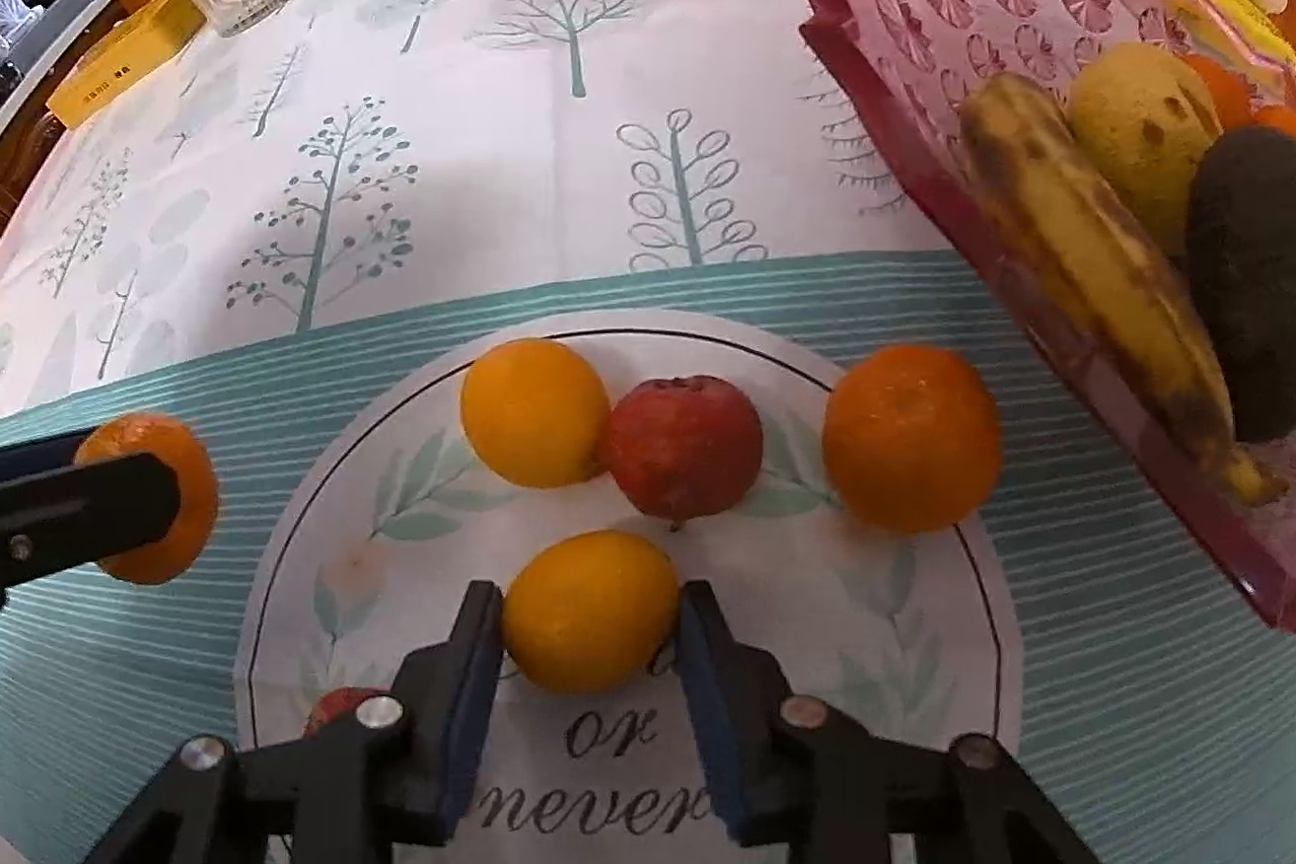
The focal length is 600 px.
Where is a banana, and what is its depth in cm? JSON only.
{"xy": [1048, 204], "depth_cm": 8.2}
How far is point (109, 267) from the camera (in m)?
0.24
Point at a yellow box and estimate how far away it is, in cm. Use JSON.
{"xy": [144, 39], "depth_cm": 33.0}
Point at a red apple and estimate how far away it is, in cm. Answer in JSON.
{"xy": [682, 444], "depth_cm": 11.3}
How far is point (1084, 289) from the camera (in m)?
0.08
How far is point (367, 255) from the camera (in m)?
0.19
